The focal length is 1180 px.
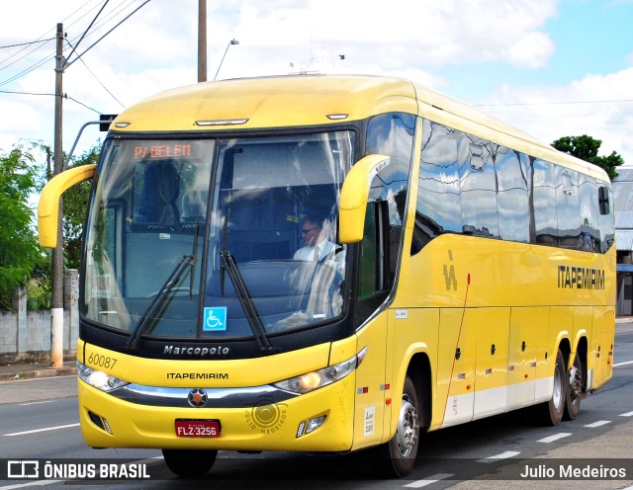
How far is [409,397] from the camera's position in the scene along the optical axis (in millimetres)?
10664

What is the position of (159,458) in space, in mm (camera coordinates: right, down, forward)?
(-1600, 2185, 12023)

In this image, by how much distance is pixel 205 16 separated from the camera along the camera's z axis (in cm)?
2838

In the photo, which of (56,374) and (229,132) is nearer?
(229,132)

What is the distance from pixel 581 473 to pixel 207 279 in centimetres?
413

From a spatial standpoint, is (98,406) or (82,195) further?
(82,195)

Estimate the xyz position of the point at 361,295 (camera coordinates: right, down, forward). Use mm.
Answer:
(360, 408, 9430)

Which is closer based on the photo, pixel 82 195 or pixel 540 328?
pixel 540 328

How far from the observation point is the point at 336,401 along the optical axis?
354 inches

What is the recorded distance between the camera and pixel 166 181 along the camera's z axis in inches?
383

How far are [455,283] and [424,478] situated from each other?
215cm

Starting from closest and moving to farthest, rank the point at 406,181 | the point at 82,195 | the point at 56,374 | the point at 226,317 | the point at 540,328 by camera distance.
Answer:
the point at 226,317
the point at 406,181
the point at 540,328
the point at 56,374
the point at 82,195

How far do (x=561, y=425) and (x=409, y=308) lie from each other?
6018mm

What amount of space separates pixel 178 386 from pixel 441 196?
3.82m

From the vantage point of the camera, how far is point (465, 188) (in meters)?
12.4

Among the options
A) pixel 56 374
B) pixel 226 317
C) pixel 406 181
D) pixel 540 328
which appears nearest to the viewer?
pixel 226 317

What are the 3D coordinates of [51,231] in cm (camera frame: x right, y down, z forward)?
(-217, -11, 966)

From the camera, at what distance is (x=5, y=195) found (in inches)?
1099

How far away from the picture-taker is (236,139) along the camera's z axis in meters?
9.65

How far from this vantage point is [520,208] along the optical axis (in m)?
14.3

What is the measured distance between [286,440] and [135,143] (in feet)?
9.44

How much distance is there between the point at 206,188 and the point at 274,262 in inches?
34.2

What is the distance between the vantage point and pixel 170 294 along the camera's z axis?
30.4ft
